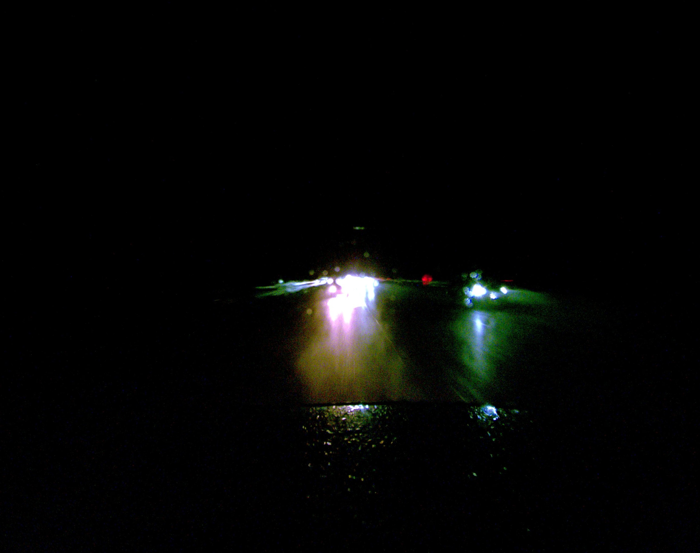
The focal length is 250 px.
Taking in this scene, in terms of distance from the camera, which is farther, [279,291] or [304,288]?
[304,288]

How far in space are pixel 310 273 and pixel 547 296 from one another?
53.5 m

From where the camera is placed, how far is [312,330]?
801 centimetres

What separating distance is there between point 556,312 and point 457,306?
13.3 ft

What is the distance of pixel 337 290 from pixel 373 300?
4905mm

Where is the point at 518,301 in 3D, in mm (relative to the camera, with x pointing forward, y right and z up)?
(14173, 9647, -1293)

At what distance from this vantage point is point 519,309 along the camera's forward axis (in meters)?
11.0

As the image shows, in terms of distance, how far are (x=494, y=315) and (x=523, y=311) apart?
71.3 inches

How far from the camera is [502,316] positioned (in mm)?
9495

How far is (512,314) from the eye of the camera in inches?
390

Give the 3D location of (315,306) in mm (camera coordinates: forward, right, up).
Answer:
(14750, -2138, -1628)

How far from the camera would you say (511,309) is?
11.2m

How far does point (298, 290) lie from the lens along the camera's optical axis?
30.4 m

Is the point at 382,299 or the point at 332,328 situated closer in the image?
the point at 332,328

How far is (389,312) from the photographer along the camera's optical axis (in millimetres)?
11421

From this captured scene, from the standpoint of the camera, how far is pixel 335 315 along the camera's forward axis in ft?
36.6

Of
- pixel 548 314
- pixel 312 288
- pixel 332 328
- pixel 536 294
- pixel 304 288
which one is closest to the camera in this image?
pixel 332 328

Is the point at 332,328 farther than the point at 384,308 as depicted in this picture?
No

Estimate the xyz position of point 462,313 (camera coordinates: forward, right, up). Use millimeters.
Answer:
(10692, 4850, -1470)

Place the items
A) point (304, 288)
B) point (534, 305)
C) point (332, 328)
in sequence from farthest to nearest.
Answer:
point (304, 288)
point (534, 305)
point (332, 328)

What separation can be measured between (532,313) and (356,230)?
20.6 metres

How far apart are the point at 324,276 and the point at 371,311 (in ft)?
201

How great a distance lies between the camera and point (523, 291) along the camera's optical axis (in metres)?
19.1
